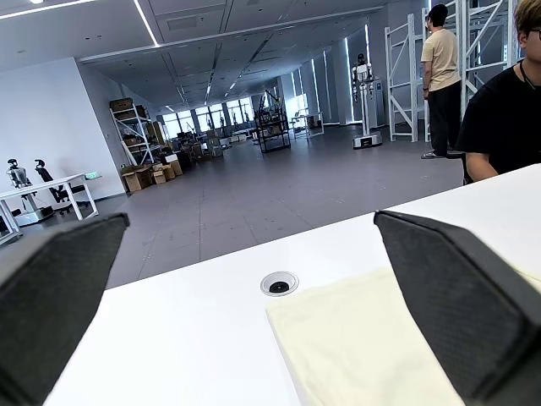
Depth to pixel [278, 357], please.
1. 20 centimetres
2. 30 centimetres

2.

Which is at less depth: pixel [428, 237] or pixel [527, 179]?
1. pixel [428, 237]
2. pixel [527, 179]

1.

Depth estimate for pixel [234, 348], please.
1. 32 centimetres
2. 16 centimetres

1.

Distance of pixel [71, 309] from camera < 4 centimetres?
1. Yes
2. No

2.

